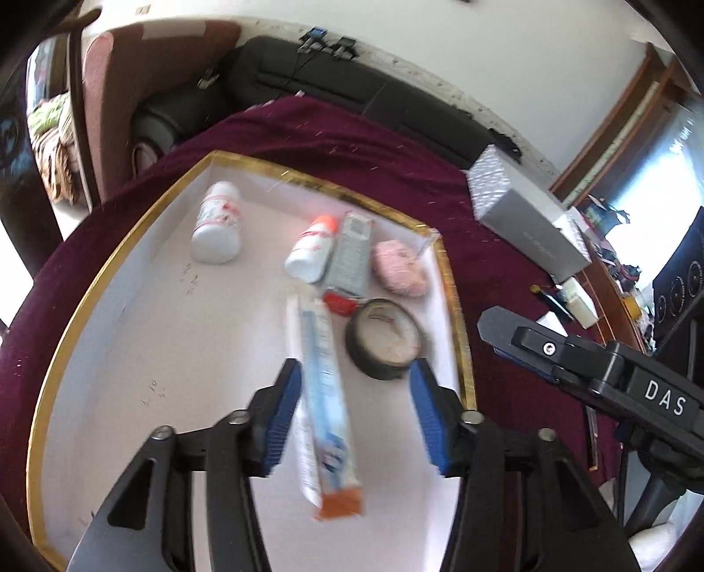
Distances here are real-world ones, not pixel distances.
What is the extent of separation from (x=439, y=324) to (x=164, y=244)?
22.0 centimetres

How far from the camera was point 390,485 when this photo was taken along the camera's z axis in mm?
136

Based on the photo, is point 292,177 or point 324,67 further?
point 324,67

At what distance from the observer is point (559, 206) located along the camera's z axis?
1.677 feet

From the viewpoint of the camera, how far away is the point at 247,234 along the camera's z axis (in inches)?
7.94

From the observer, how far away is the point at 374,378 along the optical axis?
0.582ft

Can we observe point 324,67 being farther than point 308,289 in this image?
Yes

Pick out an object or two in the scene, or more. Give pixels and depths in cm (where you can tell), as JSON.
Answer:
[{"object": "long toothpaste box", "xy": [328, 405], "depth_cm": 12.5}, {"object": "white shallow tray", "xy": [110, 352]}]

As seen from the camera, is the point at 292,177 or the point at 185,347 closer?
the point at 185,347

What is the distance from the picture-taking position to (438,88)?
1.157 metres

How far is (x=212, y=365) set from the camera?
13.6 centimetres

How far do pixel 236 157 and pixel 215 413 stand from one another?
0.669ft

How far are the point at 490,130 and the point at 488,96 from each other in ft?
0.745

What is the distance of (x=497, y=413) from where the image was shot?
0.676 feet

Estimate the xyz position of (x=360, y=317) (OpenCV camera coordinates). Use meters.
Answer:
(0.005, 0.013, 0.183)

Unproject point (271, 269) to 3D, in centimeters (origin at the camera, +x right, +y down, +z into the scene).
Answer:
(-6.1, -2.1, 19.3)

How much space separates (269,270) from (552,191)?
1837mm

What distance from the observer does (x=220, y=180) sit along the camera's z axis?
0.672 feet
